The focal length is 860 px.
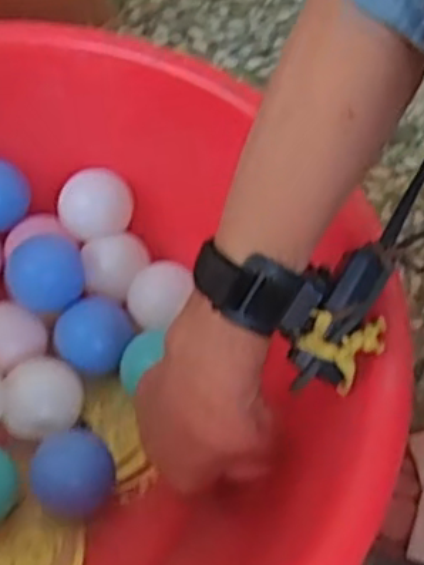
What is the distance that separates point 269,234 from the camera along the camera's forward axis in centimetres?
40.4

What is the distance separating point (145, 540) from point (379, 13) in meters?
0.354

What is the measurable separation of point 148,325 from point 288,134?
0.822ft

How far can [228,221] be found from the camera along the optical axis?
41.4cm

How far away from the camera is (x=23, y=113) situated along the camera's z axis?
0.636m

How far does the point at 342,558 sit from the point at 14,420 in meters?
0.249

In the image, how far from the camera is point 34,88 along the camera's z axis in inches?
24.63

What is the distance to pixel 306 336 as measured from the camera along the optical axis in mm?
436

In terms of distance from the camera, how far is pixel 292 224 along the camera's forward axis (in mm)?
402

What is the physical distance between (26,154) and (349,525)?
1.248 ft

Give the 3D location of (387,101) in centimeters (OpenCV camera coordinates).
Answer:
(7.9, -8.1, 38.2)

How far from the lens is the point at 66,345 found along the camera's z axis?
60.2cm

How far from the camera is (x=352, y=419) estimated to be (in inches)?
17.53

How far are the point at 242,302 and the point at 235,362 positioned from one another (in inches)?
1.33

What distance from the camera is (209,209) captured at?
0.639 metres

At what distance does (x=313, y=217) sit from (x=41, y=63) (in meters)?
0.300

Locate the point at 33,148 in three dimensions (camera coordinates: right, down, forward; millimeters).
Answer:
(-132, -99, 647)

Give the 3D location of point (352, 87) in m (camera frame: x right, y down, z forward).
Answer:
(0.061, -0.085, 0.372)
